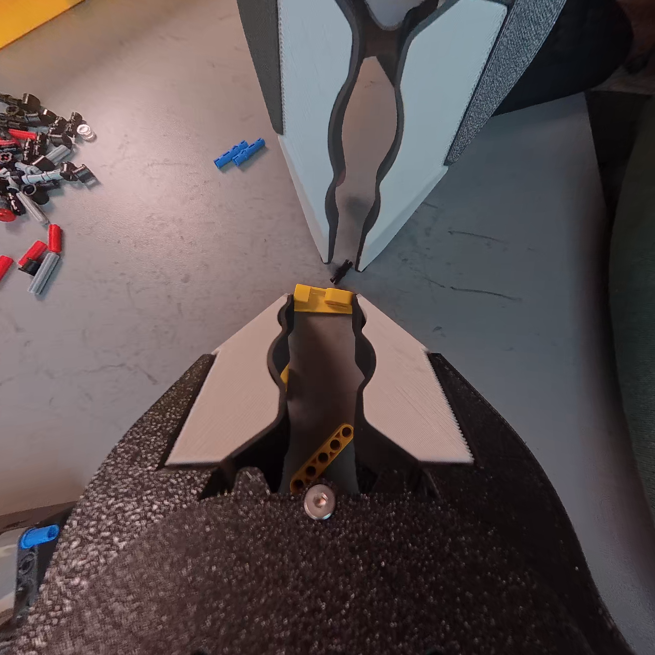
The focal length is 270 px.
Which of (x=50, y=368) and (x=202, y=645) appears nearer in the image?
(x=202, y=645)

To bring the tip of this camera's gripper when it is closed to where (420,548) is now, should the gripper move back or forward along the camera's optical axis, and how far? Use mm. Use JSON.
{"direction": "back", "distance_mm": 107}

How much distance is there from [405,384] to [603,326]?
0.521ft

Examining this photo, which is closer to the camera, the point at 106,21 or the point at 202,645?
the point at 202,645

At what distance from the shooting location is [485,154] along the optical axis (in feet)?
0.610

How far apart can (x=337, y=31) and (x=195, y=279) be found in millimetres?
123

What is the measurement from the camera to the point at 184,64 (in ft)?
0.621

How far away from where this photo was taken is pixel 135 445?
6.6 centimetres

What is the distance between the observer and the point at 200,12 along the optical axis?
201 mm

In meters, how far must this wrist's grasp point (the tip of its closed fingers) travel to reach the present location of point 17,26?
0.274

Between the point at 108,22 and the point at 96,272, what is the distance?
191 millimetres

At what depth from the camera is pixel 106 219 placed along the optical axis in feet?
0.524

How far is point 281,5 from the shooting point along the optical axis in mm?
83

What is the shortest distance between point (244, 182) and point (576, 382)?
225 millimetres

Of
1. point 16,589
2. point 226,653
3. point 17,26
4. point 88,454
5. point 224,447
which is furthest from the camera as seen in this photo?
point 17,26

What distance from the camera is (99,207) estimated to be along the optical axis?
161mm

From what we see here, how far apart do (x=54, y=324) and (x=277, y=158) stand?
15.8 cm

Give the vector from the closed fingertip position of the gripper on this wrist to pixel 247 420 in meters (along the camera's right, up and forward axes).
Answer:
(-0.021, -0.039, -0.081)

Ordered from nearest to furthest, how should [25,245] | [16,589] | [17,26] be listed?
[16,589]
[25,245]
[17,26]

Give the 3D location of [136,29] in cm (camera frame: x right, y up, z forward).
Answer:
(-13.5, 21.1, 19.4)

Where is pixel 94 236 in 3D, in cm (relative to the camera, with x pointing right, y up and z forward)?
(-13.3, 5.2, 15.7)

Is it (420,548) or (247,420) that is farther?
(247,420)

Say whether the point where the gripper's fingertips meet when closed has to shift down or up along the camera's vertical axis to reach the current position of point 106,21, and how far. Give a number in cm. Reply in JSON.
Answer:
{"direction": "up", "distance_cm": 20.2}

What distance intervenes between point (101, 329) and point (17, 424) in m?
0.056

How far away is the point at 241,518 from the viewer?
0.050 metres

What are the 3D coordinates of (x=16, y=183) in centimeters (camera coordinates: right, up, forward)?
(-17.8, 8.2, 15.8)

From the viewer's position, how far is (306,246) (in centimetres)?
16.3
